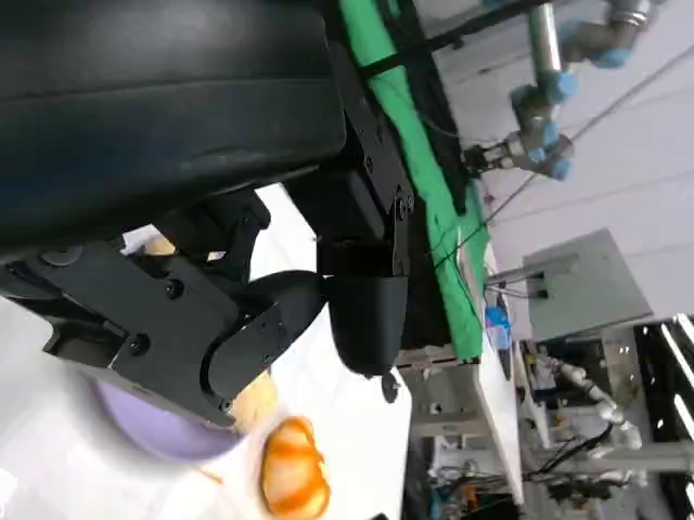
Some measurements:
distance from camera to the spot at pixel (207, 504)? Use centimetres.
36.6 cm, roughly.
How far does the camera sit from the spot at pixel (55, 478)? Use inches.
I'd say 10.7 in.
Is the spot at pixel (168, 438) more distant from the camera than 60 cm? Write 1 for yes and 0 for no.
0
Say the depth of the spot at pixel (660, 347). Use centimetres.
Somewhere near 397.2 cm.
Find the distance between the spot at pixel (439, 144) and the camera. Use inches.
It's 45.4 in away.
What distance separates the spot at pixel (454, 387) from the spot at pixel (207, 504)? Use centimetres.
approx 282.7 cm
